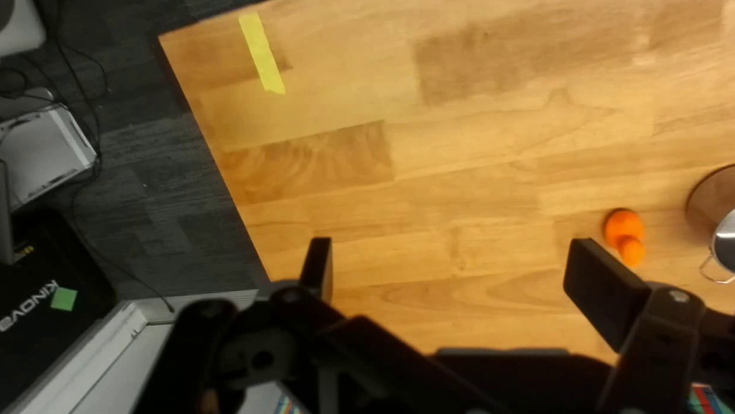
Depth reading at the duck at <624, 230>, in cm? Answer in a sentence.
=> The depth is 47.1 centimeters.
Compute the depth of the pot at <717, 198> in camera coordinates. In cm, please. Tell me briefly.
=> Somewhere near 42.2 centimeters.
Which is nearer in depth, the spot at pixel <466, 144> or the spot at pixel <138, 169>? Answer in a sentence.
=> The spot at pixel <466, 144> is nearer the lens.
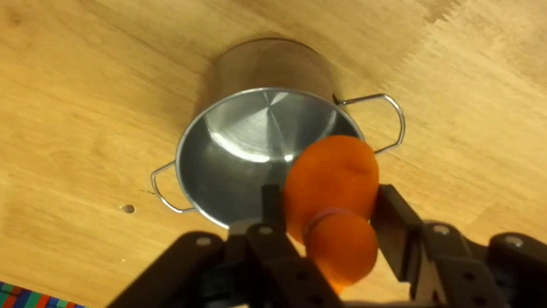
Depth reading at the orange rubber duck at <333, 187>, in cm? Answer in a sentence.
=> The depth is 15.3 centimeters.
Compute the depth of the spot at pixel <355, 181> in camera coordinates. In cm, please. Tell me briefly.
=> Somewhere near 15.6 centimeters.
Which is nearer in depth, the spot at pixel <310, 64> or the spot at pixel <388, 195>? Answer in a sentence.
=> The spot at pixel <388, 195> is nearer the lens.
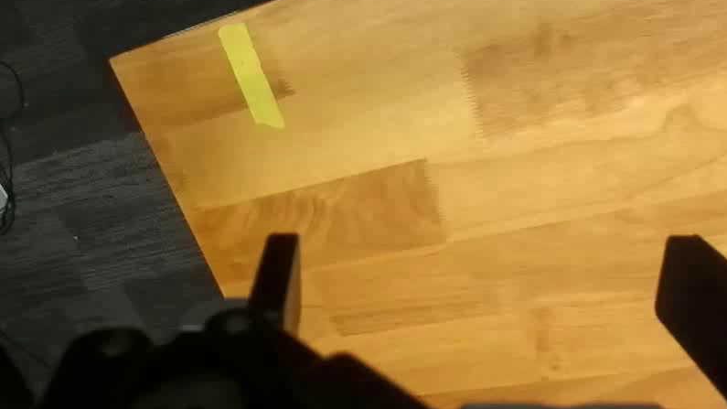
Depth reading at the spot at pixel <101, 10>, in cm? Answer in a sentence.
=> The depth is 140.3 centimeters.
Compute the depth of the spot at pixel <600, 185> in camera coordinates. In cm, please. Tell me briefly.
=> Somewhere near 50.3 centimeters.
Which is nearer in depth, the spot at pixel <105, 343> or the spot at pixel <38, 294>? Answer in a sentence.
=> The spot at pixel <105, 343> is nearer the lens.
